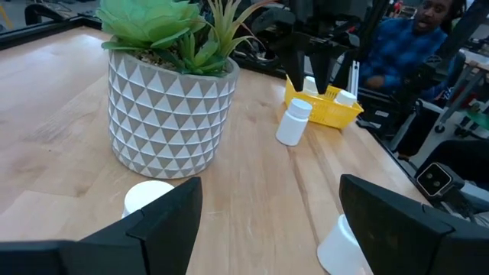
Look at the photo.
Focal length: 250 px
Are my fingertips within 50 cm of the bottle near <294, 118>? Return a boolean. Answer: true
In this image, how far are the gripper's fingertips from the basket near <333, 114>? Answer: 43.6 cm
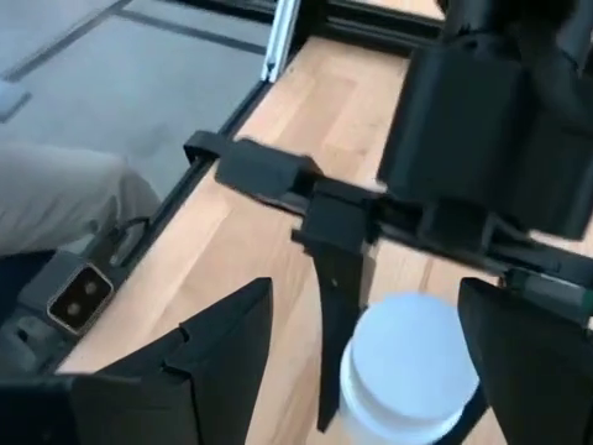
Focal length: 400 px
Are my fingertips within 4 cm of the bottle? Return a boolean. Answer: true
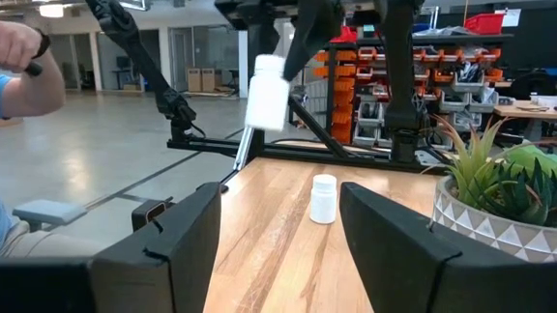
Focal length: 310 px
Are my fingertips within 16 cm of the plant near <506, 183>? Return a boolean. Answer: false
